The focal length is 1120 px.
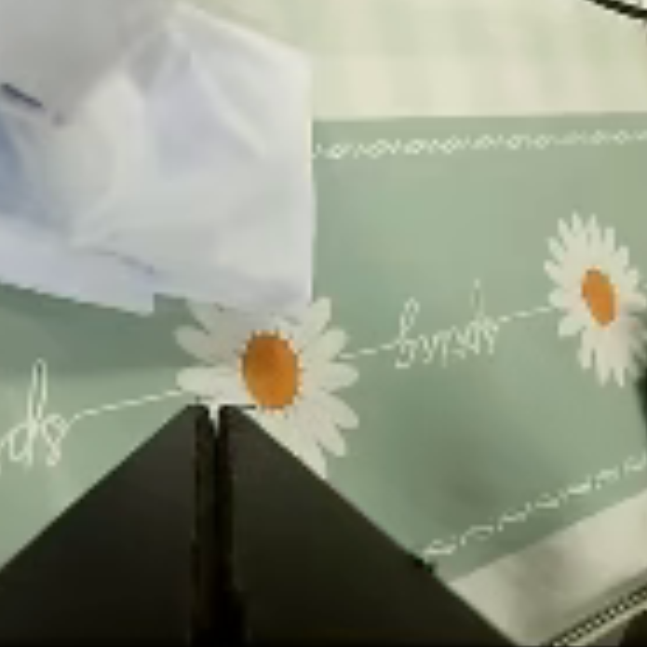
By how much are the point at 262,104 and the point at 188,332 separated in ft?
0.466

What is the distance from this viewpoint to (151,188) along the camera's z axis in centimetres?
51.1

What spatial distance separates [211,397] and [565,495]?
0.272 m

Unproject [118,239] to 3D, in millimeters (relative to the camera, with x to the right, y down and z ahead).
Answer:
(-92, -38, 498)

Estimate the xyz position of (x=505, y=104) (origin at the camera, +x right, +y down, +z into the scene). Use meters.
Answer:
(0.120, -0.145, 0.747)

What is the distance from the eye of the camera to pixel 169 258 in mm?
518

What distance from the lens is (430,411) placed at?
631 millimetres

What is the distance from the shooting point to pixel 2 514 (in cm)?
44.1

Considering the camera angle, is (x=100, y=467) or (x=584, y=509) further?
(x=584, y=509)

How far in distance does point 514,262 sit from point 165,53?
0.282m

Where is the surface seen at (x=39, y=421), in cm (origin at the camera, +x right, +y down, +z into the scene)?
(-11.8, 4.1, 46.1)

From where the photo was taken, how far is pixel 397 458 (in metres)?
0.604

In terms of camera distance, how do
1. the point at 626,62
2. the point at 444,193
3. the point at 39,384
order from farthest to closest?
the point at 626,62 > the point at 444,193 > the point at 39,384

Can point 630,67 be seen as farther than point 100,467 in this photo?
Yes

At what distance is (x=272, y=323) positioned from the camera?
56.3 centimetres

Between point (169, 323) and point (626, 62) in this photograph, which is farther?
point (626, 62)

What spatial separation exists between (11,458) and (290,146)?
238mm

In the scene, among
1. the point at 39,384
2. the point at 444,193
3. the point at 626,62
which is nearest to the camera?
the point at 39,384

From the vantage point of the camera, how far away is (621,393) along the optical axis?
0.766 meters

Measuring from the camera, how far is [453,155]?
0.697 m

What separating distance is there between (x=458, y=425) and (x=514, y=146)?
20.7 cm

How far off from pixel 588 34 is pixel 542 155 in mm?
138

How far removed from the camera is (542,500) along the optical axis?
682 mm
